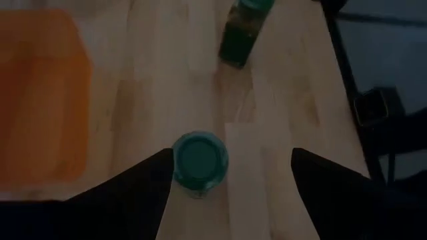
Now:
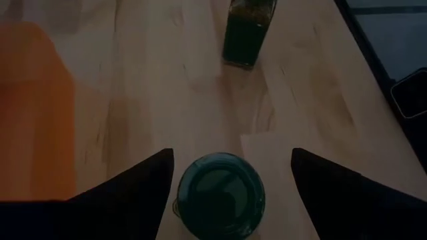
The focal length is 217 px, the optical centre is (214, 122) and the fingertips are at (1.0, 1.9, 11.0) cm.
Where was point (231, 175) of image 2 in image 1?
[207, 147]
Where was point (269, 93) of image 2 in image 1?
[254, 91]
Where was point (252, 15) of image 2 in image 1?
[244, 26]
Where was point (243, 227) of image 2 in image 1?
[211, 180]
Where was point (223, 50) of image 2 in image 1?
[219, 50]
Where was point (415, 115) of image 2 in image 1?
[367, 124]
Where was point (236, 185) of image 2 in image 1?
[209, 154]
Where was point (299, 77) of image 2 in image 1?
[281, 80]
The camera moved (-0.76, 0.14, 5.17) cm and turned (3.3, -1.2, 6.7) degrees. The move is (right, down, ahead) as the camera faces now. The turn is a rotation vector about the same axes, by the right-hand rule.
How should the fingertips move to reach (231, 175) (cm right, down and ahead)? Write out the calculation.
Same point in image 1: (207, 147)
Lens distortion: small
Corrected for the turn = (207, 147) rotated by (-3.3, 1.2, -6.7) degrees = (215, 160)
Disparity in x = 215 - 231 = -16 px
Pixels from centre = 215 - 214 = 1 px
Depth = (focal length * move right - pixels from centre * move ahead) / disparity = (217 * (-0.76) - 1 * 5.17) / (-16) = (-164.92 - 5.17) / (-16) = -170.09 / (-16) = 10.6 cm
Right of the camera = (x - centre x) * depth / focal length = (231 - 214) * 10.6 / 217 = 0.8 cm
Down from the camera = (y - centre y) * depth / focal length = (175 - 122) * 10.6 / 217 = 2.6 cm
From the fingertips = (right, down, depth) - fingertips = (0.8, 2.6, 10.6) - (1.0, 1.9, 11.0) = (-0.2, 0.7, -0.4) cm
Would the fingertips close on that exact spot? yes
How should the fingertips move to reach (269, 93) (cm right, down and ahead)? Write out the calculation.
Same point in image 1: (254, 91)
Lens distortion: small
Corrected for the turn = (254, 91) rotated by (-3.3, 1.2, -6.7) degrees = (255, 99)
Disparity in x = 255 - 269 = -14 px
Pixels from centre = 255 - 214 = 41 px
Depth = (focal length * move right - pixels from centre * move ahead) / disparity = (217 * (-0.76) - 41 * 5.17) / (-14) = (-164.92 - 211.97) / (-14) = -376.89 / (-14) = 26.9 cm
Right of the camera = (x - centre x) * depth / focal length = (269 - 214) * 26.9 / 217 = 6.8 cm
Down from the camera = (y - centre y) * depth / focal length = (93 - 122) * 26.9 / 217 = -3.6 cm
From the fingertips = (right, down, depth) - fingertips = (6.8, -3.6, 26.9) - (1.0, 1.9, 11.0) = (5.8, -5.5, 15.9) cm
Would the fingertips close on that exact spot? no
